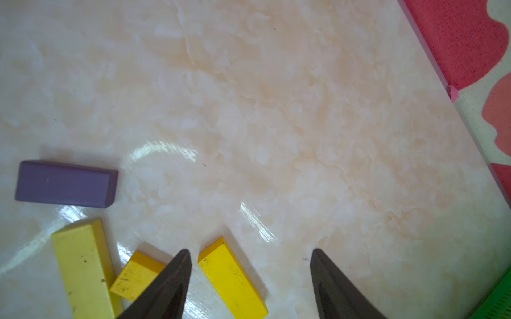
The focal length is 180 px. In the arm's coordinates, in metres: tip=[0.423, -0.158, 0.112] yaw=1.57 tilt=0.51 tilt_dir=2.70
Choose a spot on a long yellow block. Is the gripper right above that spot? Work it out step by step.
Long yellow block: at (232, 278)
Going straight down, the gripper lands at: (231, 207)
Error right in the image ≈ -0.001 m
Error up in the image ≈ -0.062 m
Image right, in the arm's axes = (cos(yaw), sin(yaw)) = (cos(1.57), sin(1.57)) = (0.001, 1.000)
Image up, in the arm's axes = (-sin(yaw), cos(yaw)) = (-1.000, 0.001)
Move = error right * image right + error up * image up = -0.001 * (0.001, 1.000) + (-0.062) * (-1.000, 0.001) = (0.062, -0.001) m
New position = tip + move = (0.423, -0.158) + (0.062, -0.001) = (0.485, -0.159) m
Distance to move = sqrt(0.062^2 + (-0.001)^2) = 0.062 m
Lined up (within 0.02 m)? 0.062 >= 0.02, so no
